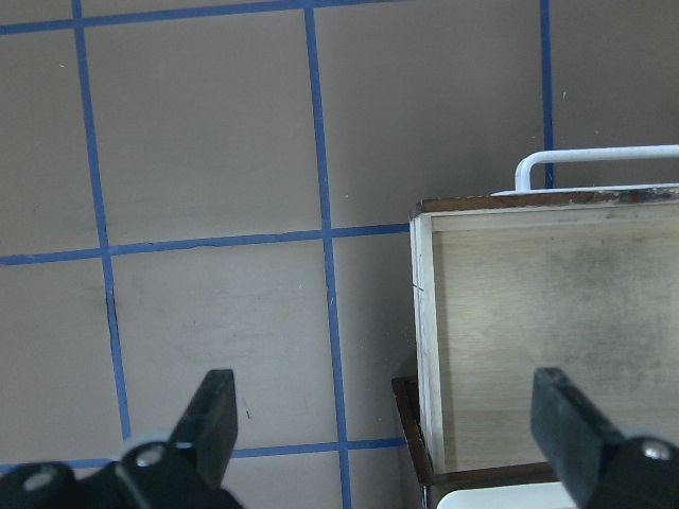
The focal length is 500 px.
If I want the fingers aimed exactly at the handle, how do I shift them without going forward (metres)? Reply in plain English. 0.220 m to the right and 0.070 m up in the gripper's frame.
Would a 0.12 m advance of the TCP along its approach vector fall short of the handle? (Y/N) Y
